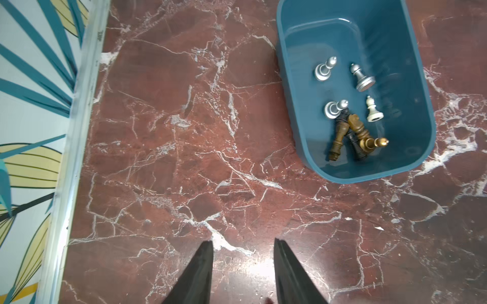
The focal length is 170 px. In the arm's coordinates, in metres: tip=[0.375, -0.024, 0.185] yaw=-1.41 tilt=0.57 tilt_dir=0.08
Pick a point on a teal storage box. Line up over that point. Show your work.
Teal storage box: at (362, 32)
Going straight down, the gripper lands at: (237, 198)
Offset right in the image ≈ 0.197 m
Offset up in the image ≈ 0.244 m
Image right, in the arm's axes = (cos(yaw), sin(yaw)) = (cos(-1.41), sin(-1.41)) = (0.160, -0.987)
Image up, in the arm's axes = (-sin(yaw), cos(yaw)) = (0.987, 0.160)
Move = offset right × image right + offset up × image up = 0.197 × (0.160, -0.987) + 0.244 × (0.987, 0.160) = (0.272, -0.155) m
Target = tip + move = (0.375, -0.024) + (0.272, -0.155) = (0.647, -0.179) m
Distance to move = √(0.272² + (-0.155)²) = 0.313 m
Already lined up (within 0.02 m)? 0.313 ≥ 0.02, so no
